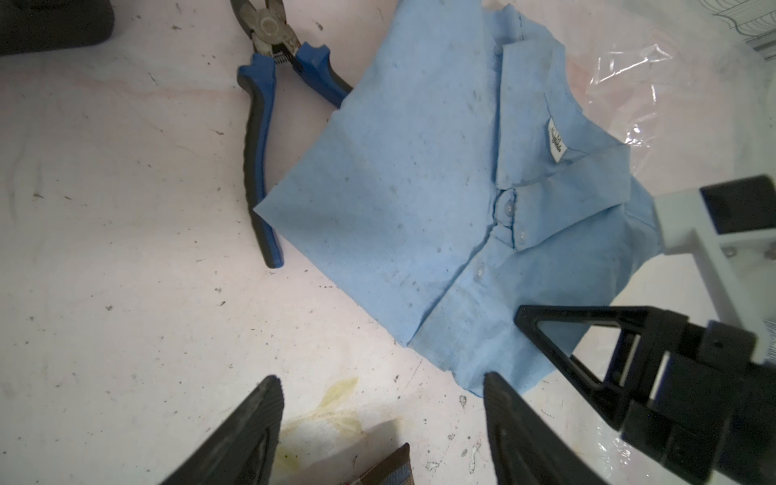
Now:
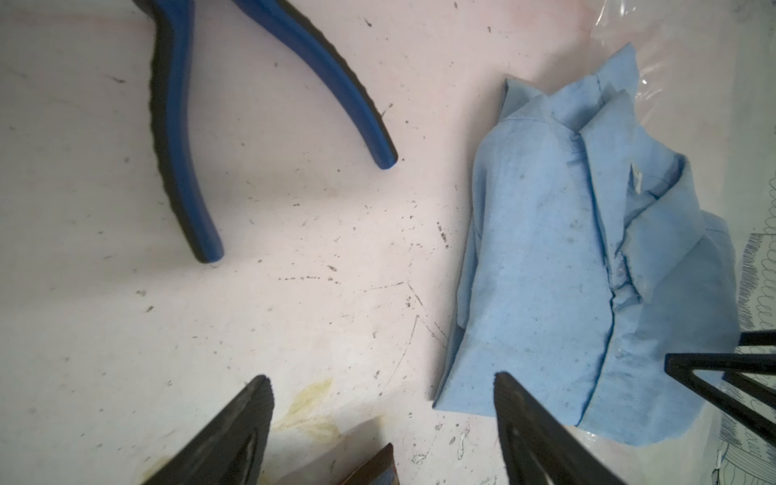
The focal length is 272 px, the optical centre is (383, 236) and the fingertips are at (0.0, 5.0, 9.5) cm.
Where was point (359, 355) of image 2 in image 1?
[381, 359]
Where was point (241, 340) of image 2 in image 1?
[287, 335]
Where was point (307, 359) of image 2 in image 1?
[338, 357]
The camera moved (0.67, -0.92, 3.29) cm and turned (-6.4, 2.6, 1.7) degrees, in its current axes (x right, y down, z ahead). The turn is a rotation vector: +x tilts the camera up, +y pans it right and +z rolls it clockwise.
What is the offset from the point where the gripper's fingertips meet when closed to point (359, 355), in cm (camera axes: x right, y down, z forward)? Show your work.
Match in image 1: (381, 359)
Lens distortion: small
With the camera's turn undone = (381, 359) rotated by (6.4, -2.6, -1.7) degrees = (372, 324)
Disparity in y = 324 - 355 = -31 px
Pixels from centre = 324 - 236 = 88 px
Depth = (focal length × move down - pixels from centre × move ahead) / disparity = (272 × (-0.92) - 88 × 3.29) / (-31) = (-250.24 - 289.52) / (-31) = -539.76 / (-31) = 17.4 cm
Right of the camera ≈ -1.6 cm
Down from the camera ≈ 7.2 cm
From the fingertips = (right, down, depth) - fingertips = (-1.6, 7.2, 17.4) - (0.0, 5.0, 9.5) = (-1.6, 2.2, 7.9) cm
Between the fingers? no
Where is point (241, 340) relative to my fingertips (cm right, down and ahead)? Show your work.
Match in image 1: (287, 335)
Lens distortion: small
With the camera's turn undone = (287, 335) rotated by (6.4, -2.6, -1.7) degrees = (279, 306)
Disparity in x = 279 - 241 = 38 px
Pixels from centre = 279 - 383 = -104 px
Depth = (focal length × move right - pixels from centre × move ahead) / disparity = (272 × 0.67 - (-104) × 3.29) / 38 = (182.24 - (-342.16)) / 38 = 524.4 / 38 = 13.8 cm
Right of the camera ≈ -7.2 cm
Down from the camera ≈ 4.9 cm
From the fingertips = (right, down, depth) - fingertips = (-7.2, 4.9, 13.8) - (0.0, 5.0, 9.5) = (-7.2, -0.1, 4.3) cm
Between the fingers? no
